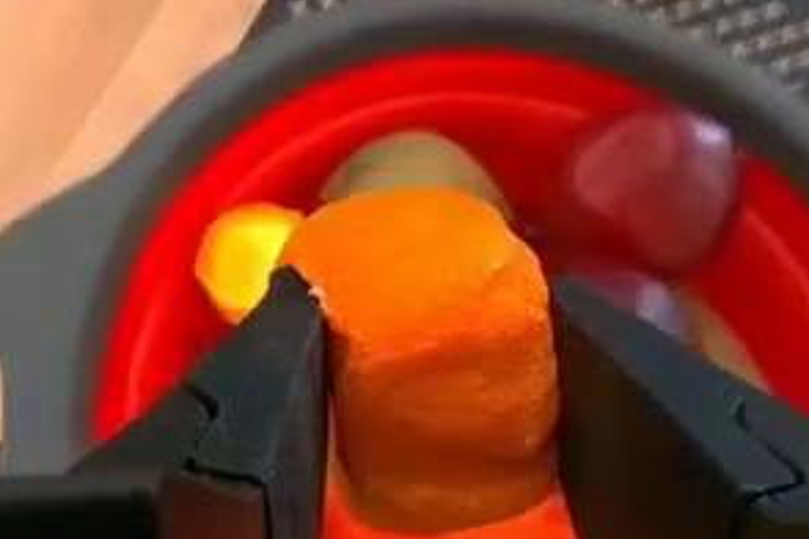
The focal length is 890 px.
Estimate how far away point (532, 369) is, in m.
0.095
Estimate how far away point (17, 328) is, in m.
0.172
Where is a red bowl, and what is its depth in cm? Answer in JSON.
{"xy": [504, 100], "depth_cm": 23.1}
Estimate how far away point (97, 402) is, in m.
0.173
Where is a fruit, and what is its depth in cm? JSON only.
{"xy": [419, 268], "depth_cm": 9.8}
